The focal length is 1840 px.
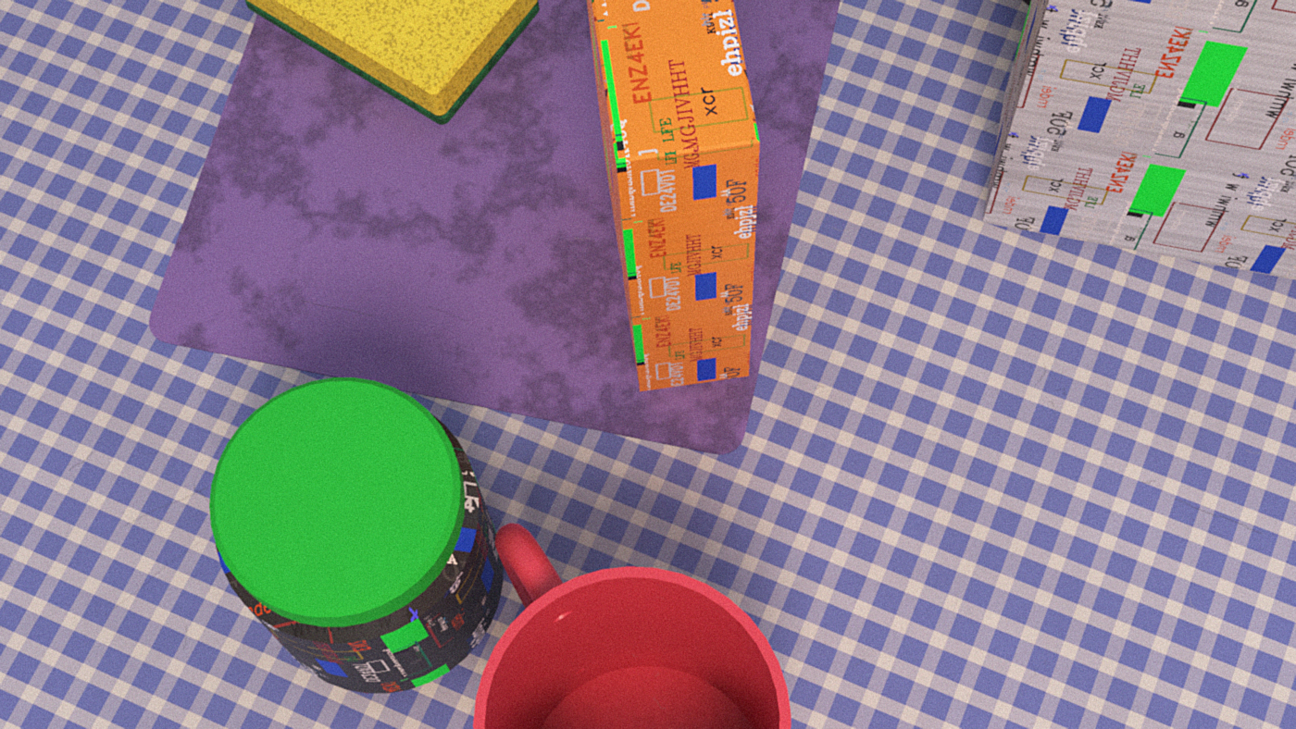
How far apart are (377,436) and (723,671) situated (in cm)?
13.0

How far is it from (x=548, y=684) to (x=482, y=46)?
243 millimetres

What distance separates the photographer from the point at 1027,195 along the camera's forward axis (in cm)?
63.9

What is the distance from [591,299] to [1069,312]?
0.556 ft

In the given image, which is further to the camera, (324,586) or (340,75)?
(340,75)

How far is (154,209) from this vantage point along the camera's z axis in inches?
26.72

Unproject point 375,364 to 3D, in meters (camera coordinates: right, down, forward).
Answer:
(-0.097, 0.000, 0.652)

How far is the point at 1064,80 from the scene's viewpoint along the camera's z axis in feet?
1.86

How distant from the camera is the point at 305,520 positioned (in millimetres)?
531

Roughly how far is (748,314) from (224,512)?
0.580 feet

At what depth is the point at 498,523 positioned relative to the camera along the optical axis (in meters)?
0.63

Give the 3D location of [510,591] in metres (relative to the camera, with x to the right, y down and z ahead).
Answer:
(-0.046, 0.077, 0.620)

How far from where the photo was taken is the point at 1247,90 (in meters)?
0.55

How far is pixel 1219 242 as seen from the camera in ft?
2.10

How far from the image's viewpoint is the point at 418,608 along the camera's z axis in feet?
1.77

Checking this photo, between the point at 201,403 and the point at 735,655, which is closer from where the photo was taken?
the point at 735,655

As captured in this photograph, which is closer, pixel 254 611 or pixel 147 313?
pixel 254 611
